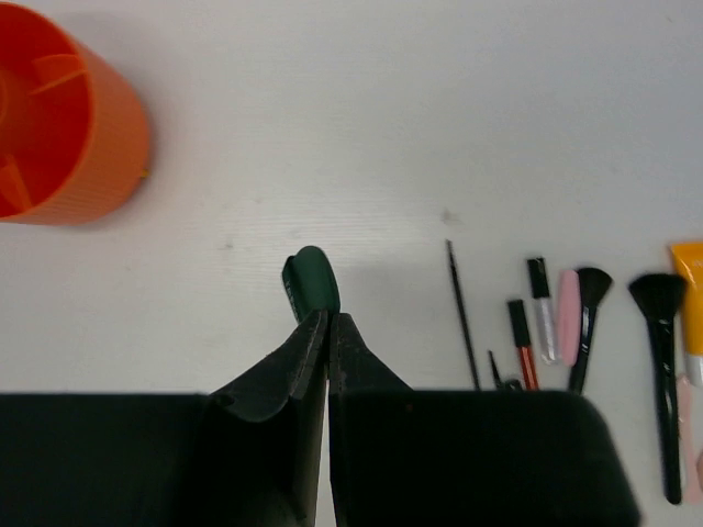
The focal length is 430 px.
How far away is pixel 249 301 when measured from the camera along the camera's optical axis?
37.4cm

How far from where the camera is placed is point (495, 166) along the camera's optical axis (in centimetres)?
35.5

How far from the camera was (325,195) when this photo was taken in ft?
1.204

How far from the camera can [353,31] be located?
1.188 ft

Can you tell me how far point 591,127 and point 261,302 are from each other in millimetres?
311

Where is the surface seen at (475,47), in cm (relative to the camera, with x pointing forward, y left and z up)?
(35.4, -10.7, 18.5)

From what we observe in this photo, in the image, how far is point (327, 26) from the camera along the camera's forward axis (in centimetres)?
36.4

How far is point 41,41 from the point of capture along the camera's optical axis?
31.4 centimetres

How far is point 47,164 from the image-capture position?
33.5 cm

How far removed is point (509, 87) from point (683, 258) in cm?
19.3

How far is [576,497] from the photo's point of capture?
29mm

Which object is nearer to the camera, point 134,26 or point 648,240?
point 648,240

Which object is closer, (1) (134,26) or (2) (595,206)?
(2) (595,206)

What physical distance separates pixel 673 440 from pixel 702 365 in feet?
0.211

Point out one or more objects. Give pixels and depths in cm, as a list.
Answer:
- dark green round compact (311,281): 15.9 cm
- orange holder (60,121): 32.7 cm

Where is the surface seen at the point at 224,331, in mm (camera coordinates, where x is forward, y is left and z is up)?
(377, 107, -53)

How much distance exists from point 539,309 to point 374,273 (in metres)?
0.139
